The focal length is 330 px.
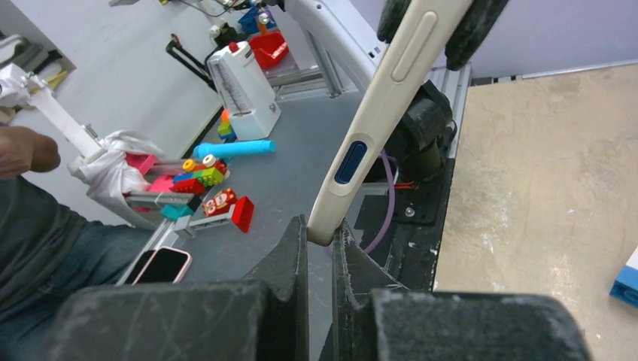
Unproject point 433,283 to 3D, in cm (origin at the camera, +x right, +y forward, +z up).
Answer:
(13.3, 39.9, -12.1)

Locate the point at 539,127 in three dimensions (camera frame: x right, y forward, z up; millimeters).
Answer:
(325, 490, 87)

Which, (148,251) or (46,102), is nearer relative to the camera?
(148,251)

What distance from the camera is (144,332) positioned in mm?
31

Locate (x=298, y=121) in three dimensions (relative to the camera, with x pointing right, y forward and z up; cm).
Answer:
(-6.4, 77.6, 15.1)

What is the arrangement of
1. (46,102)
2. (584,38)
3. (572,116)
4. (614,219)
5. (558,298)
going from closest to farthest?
1. (558,298)
2. (614,219)
3. (572,116)
4. (584,38)
5. (46,102)

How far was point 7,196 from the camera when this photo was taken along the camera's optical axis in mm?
740

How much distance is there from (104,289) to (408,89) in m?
0.082

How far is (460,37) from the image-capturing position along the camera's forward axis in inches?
3.12

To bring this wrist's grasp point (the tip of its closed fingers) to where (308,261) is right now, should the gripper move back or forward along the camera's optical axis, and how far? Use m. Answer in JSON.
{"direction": "back", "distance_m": 0.055}

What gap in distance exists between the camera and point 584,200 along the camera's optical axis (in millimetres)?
390

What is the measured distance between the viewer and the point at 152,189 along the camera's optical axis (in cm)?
82.1

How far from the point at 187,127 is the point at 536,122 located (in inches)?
104.52

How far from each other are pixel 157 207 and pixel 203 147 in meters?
0.174

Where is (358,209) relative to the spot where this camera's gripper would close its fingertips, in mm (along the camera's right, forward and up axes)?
(55, 370, -12)

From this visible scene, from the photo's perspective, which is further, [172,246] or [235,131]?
[235,131]

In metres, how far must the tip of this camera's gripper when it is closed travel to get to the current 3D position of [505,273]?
0.317

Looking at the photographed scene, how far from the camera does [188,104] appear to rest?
8.803 ft

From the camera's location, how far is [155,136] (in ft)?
7.996

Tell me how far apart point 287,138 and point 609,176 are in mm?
566

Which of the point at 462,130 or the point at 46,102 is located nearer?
the point at 462,130

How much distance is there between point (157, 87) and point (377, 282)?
281.1 centimetres

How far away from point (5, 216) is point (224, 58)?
606 mm

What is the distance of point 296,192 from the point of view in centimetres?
60.6

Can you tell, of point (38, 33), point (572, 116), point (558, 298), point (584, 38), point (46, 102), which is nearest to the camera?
point (558, 298)

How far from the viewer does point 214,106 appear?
2.932m

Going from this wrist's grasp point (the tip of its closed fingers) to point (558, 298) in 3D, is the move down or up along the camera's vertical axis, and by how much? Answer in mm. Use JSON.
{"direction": "down", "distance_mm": 92}
